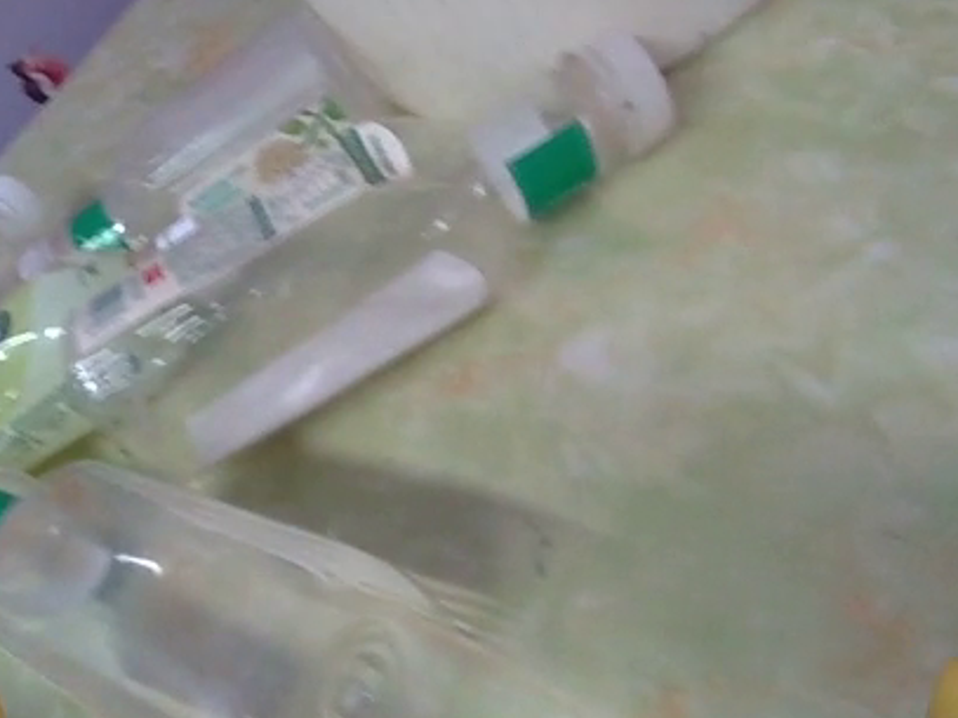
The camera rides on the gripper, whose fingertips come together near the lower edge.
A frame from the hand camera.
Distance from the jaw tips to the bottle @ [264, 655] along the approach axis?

Approx. 90 mm

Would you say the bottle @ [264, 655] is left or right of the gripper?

Left

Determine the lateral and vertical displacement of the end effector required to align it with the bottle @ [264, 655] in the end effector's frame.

43 mm to the left and 75 mm down

